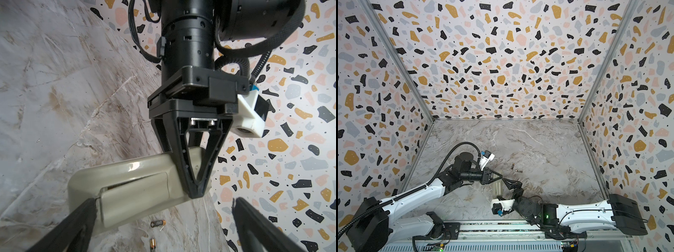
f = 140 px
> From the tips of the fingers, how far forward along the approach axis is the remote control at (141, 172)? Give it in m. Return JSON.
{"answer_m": 0.030}
